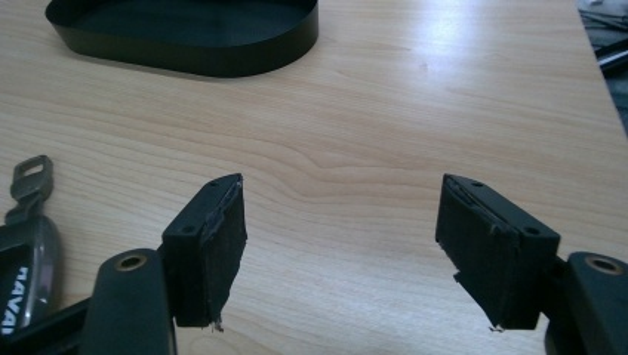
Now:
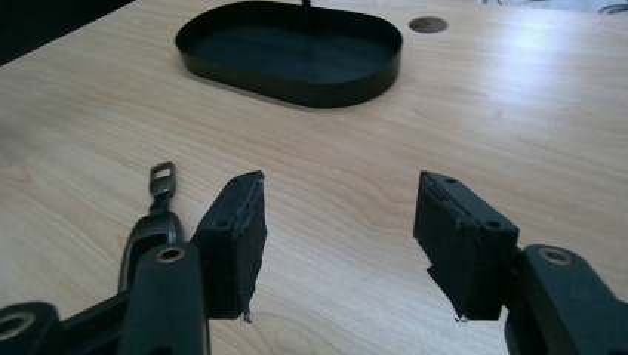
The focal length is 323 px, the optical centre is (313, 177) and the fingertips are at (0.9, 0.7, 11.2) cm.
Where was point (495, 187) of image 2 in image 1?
[429, 138]
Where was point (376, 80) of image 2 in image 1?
[295, 40]
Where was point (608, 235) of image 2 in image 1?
[541, 172]
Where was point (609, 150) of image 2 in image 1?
[530, 91]
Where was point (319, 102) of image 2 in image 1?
[231, 71]
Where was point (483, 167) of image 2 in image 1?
[414, 120]
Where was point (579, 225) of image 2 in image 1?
[515, 166]
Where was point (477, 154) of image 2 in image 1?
[407, 108]
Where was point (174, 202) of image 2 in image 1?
[49, 203]
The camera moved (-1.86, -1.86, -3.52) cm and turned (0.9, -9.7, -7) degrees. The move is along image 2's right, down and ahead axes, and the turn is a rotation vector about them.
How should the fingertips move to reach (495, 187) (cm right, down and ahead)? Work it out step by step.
Match in image 1: (429, 138)
Lens distortion: small
Corrected for the turn = (429, 138) rotated by (-0.9, 9.7, 7) degrees = (499, 159)
Disparity in y = 159 - 187 = -28 px
Pixels from centre = 159 - 177 = -18 px
Depth = (focal length * move down - pixels from centre * move ahead) / disparity = (323 * (-1.86) - (-18) * (-3.52)) / (-28) = (-600.78 - 63.36) / (-28) = -664.14 / (-28) = 23.7 cm
Right of the camera = (x - centre x) * depth / focal length = (495 - 313) * 23.7 / 323 = 13.4 cm
Down from the camera = (y - centre y) * depth / focal length = (187 - 177) * 23.7 / 323 = 0.7 cm
From the fingertips = (right, down, depth) - fingertips = (13.4, 0.7, 23.7) - (0.9, 0.7, 11.2) = (12.5, 0.0, 12.5) cm
Between the fingers? no
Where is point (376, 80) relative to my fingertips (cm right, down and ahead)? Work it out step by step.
Match in image 1: (295, 40)
Lens distortion: small
Corrected for the turn = (295, 40) rotated by (-0.9, 9.7, 7) degrees = (366, 47)
Disparity in y = 47 - 80 = -33 px
Pixels from centre = 47 - 177 = -130 px
Depth = (focal length * move down - pixels from centre * move ahead) / disparity = (323 * (-1.86) - (-130) * (-3.52)) / (-33) = (-600.78 - 457.6) / (-33) = -1058.38 / (-33) = 32.1 cm
Right of the camera = (x - centre x) * depth / focal length = (376 - 313) * 32.1 / 323 = 6.3 cm
Down from the camera = (y - centre y) * depth / focal length = (80 - 177) * 32.1 / 323 = -9.6 cm
From the fingertips = (right, down, depth) - fingertips = (6.3, -9.6, 32.1) - (0.9, 0.7, 11.2) = (5.4, -10.3, 20.9) cm
Between the fingers? no
